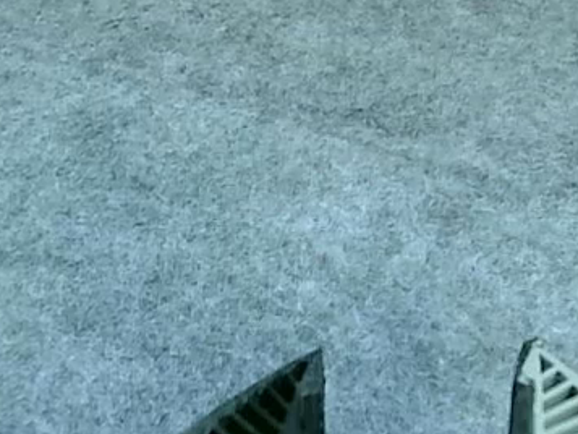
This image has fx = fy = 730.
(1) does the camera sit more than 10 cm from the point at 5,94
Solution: yes
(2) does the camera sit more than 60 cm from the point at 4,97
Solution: no
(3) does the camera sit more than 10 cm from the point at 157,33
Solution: yes
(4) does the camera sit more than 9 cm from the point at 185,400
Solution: yes
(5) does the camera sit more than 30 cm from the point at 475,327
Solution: no
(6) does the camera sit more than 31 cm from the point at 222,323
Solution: no
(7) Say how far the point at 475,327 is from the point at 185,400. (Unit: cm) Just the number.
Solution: 7.1
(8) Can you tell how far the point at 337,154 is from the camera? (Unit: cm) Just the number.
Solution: 20.1
